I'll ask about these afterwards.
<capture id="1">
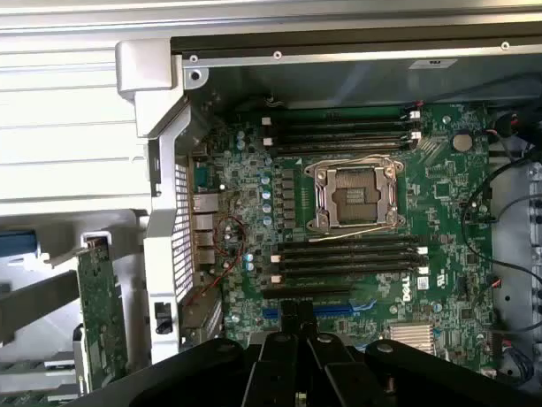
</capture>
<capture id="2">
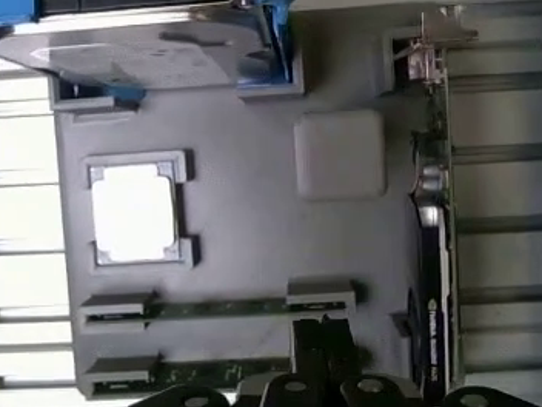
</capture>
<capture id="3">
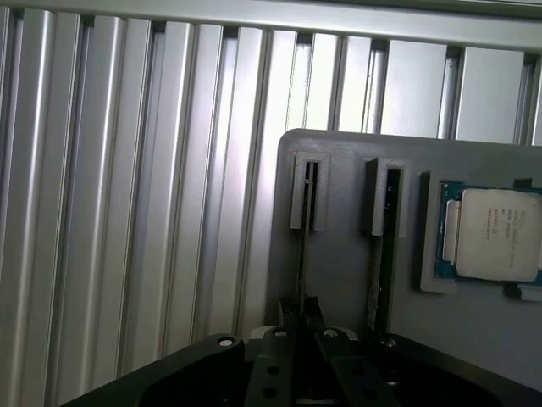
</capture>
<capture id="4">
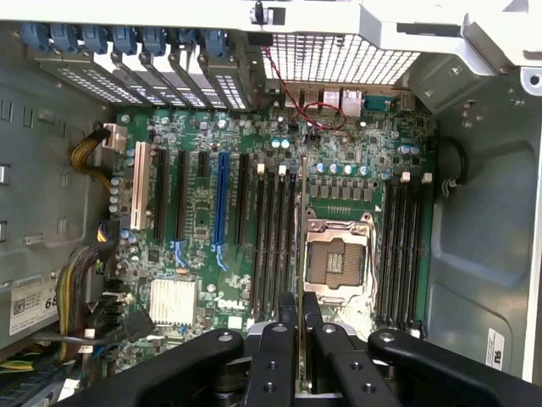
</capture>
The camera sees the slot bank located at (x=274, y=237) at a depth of 32.8cm.
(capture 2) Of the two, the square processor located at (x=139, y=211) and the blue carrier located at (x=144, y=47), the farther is the square processor.
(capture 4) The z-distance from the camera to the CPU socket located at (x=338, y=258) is 32.6cm.
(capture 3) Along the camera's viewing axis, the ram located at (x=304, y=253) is 15.2cm out.
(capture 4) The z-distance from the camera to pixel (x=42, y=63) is 23.7cm.
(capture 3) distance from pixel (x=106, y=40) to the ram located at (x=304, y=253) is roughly 15.8cm
